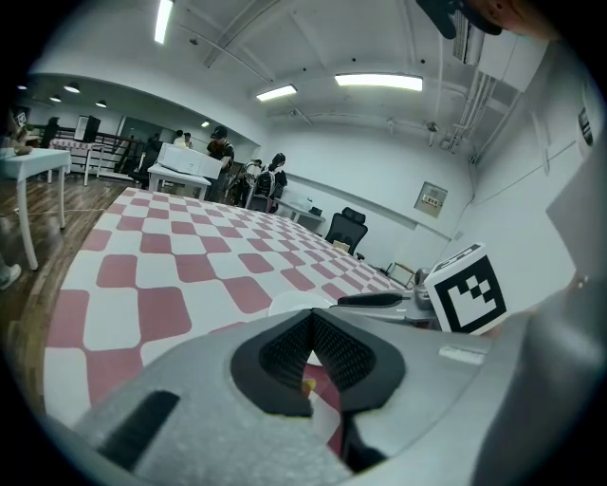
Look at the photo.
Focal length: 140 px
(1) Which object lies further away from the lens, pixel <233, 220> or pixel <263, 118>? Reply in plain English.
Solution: Ranking pixel <233, 220> and pixel <263, 118> by depth, the farther comes out as pixel <263, 118>.
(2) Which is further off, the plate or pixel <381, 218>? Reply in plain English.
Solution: Of the plate and pixel <381, 218>, the one farther from the camera is pixel <381, 218>.
